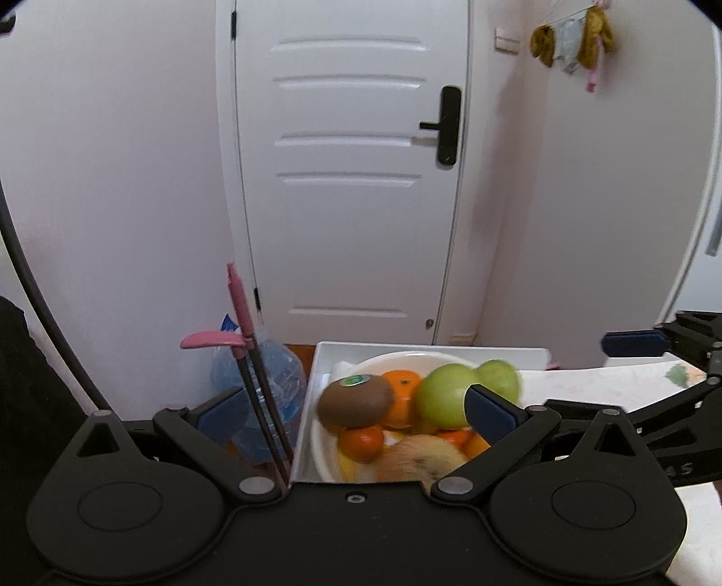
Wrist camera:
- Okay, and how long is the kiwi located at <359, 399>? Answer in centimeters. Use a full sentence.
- The longest visible dimension of the kiwi located at <359, 399> is 5.9 centimeters.
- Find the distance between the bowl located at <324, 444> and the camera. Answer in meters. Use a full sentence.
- The bowl located at <324, 444> is at a depth of 0.250 meters.
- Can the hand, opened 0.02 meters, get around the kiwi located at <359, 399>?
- No
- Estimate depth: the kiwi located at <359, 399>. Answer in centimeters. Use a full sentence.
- The distance between the lens and the kiwi located at <359, 399> is 24.8 centimeters.
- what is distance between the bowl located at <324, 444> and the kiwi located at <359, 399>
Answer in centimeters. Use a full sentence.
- Taking depth into account, the bowl located at <324, 444> and the kiwi located at <359, 399> are 4.7 centimeters apart.
